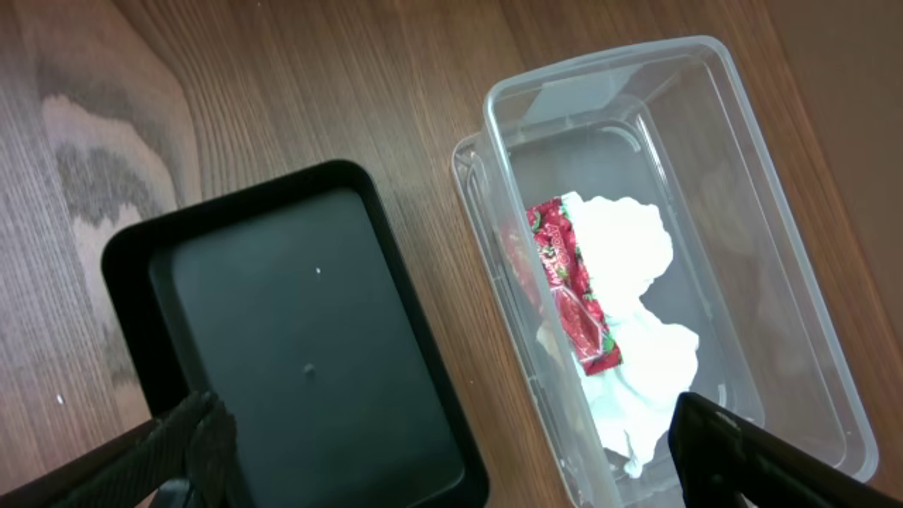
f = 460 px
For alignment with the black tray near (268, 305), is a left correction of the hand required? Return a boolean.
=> True
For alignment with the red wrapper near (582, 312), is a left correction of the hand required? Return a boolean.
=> False
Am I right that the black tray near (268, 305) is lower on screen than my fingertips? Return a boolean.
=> False
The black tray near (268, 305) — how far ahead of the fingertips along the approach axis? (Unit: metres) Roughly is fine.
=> 0.22 m
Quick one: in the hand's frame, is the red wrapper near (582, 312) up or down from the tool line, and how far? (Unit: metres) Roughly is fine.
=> 0.12 m down
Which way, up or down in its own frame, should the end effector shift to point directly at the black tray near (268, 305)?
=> Down
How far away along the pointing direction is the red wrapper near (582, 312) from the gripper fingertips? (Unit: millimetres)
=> 220 mm
